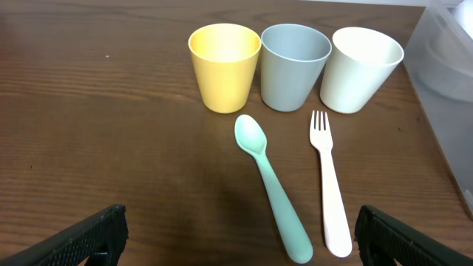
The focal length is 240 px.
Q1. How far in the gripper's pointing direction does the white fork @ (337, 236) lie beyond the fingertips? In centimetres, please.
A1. approx. 7 centimetres

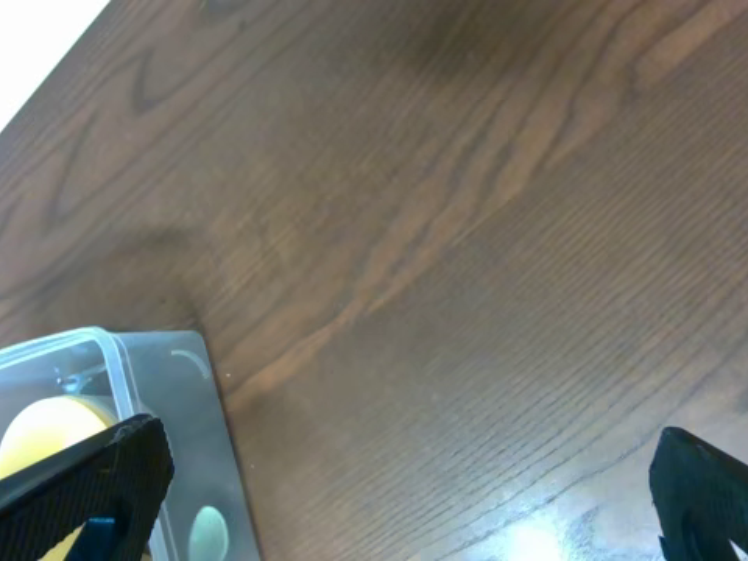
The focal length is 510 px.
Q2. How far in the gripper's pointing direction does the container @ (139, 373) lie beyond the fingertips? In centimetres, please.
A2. approx. 18 centimetres

